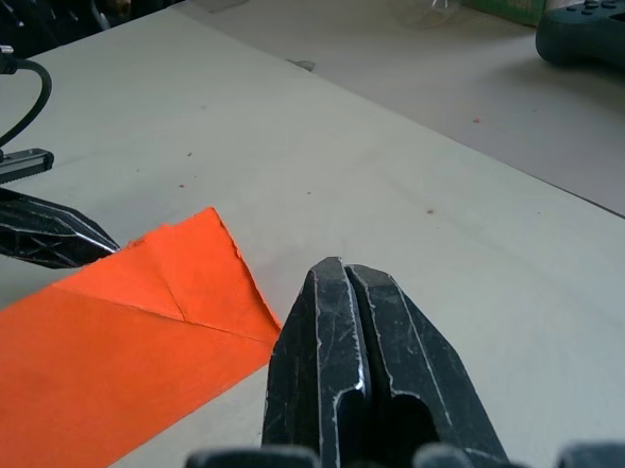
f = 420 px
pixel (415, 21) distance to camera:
39.0 cm
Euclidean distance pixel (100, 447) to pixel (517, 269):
18.8 cm
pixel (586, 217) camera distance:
20.2 cm
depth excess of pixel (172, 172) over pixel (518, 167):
5.1 cm
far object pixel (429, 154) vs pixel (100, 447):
pixel (429, 154)
